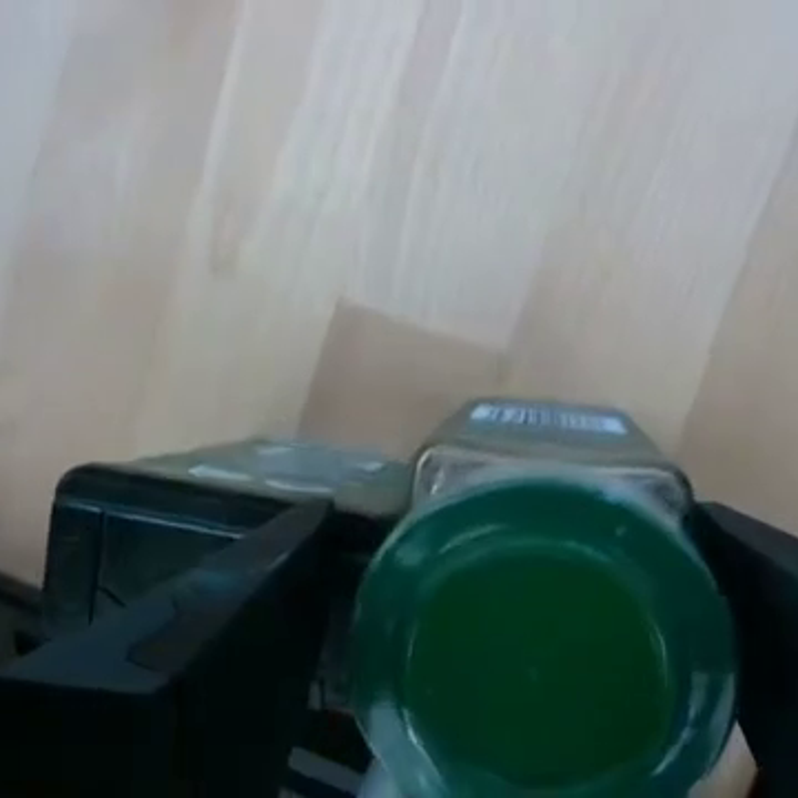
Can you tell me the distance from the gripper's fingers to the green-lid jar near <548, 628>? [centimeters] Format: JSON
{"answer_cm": 3.5}
